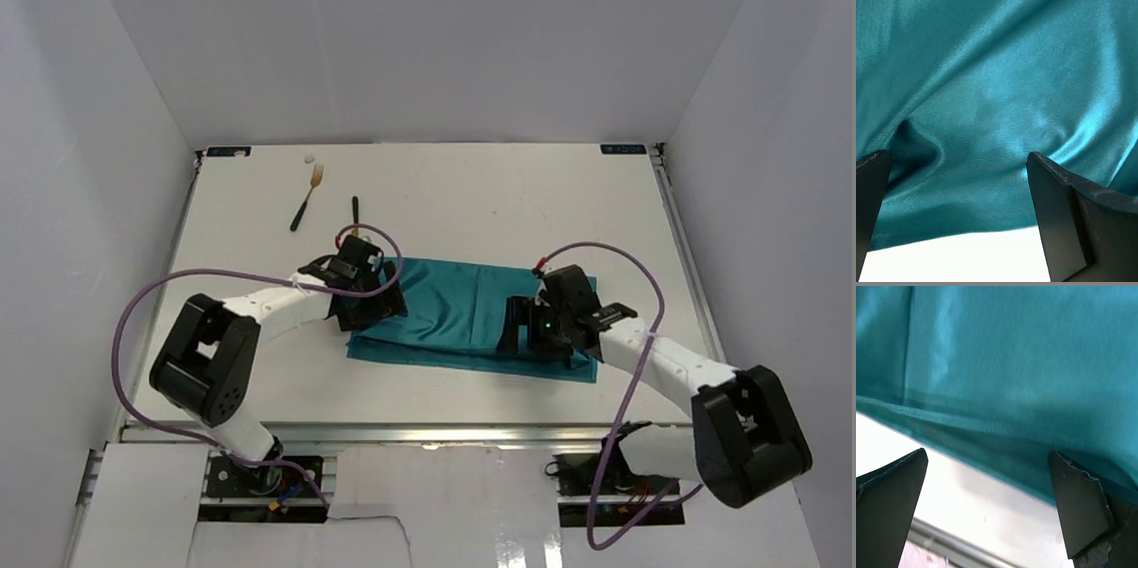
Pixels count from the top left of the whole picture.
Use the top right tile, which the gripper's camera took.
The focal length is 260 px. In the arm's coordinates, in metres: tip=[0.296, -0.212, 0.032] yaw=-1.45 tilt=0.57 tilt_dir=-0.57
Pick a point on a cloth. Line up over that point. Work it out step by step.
Cloth: at (1009, 86)
Going straight down, the gripper lands at: (948, 145)
Error right in the image ~ 0.041 m
Error up in the image ~ 0.033 m
Image right, in the arm's axes = (cos(yaw), sin(yaw)) = (cos(-1.45), sin(-1.45)) = (0.121, -0.993)
Image up, in the arm's axes = (-sin(yaw), cos(yaw)) = (0.993, 0.121)
Move = error right * image right + error up * image up = 0.041 * (0.121, -0.993) + 0.033 * (0.993, 0.121) = (0.038, -0.037) m
Target = tip + move = (0.296, -0.212) + (0.038, -0.037) = (0.334, -0.249) m
Length of the move = sqrt(0.038**2 + (-0.037)**2) = 0.053 m
Lined up before the move (within 0.02 m)? 0.053 >= 0.02, so no
